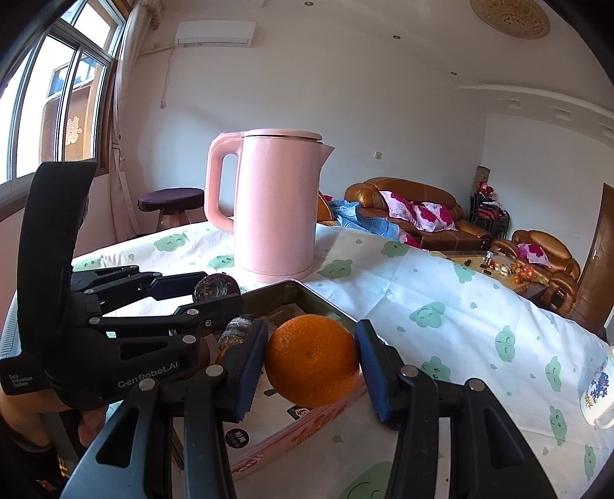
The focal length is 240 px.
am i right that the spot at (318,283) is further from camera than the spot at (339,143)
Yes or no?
no

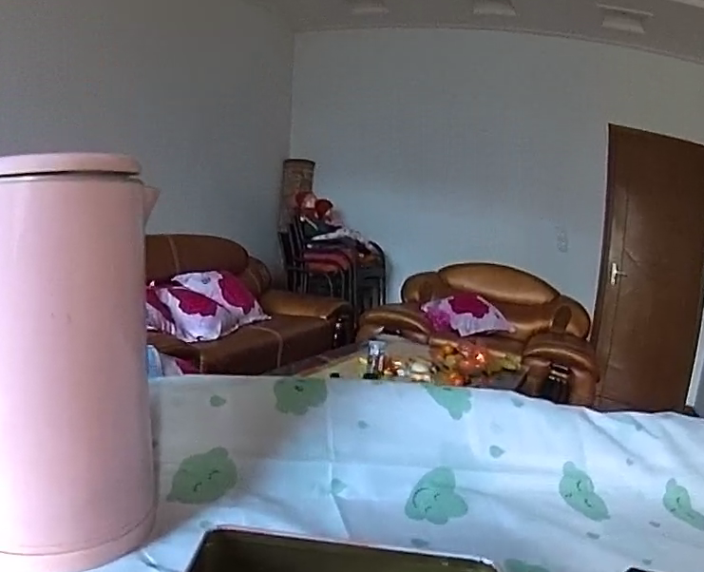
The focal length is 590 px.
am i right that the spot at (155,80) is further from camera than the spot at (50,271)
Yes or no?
yes

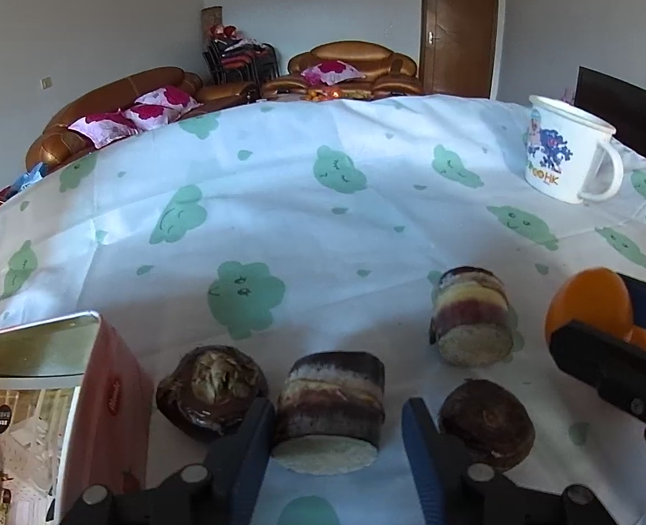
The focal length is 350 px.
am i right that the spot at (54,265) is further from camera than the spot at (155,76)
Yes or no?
no

